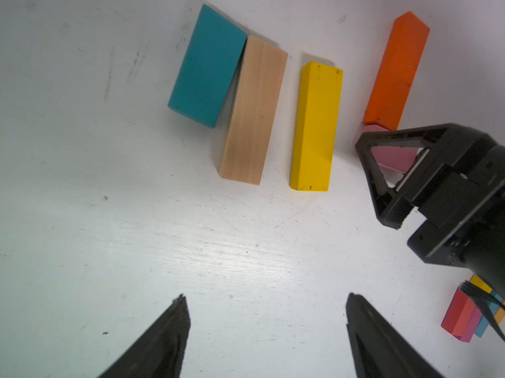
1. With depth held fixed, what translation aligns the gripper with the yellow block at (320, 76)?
Right 35 mm / up 85 mm
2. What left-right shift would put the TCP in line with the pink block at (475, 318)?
Right 289 mm
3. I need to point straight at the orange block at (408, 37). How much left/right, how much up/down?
Right 113 mm / up 112 mm
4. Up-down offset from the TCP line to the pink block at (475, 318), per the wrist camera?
Down 204 mm
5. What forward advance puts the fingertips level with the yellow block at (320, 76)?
110 mm
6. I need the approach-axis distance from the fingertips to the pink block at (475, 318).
126 mm
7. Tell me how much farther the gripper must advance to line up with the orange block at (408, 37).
147 mm
